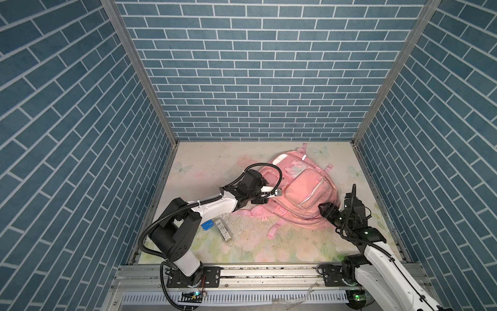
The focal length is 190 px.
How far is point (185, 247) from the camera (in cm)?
48.0
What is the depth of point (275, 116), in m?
1.119
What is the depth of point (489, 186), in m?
0.551
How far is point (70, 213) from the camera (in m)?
0.569
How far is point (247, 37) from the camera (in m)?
0.803
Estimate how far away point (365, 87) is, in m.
0.990
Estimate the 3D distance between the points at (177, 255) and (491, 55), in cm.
101.8
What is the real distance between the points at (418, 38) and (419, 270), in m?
0.967
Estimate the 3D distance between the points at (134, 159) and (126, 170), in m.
0.064
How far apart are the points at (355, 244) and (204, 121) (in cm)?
96.9
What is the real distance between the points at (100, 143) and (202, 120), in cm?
54.2
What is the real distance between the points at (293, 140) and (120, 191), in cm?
97.6
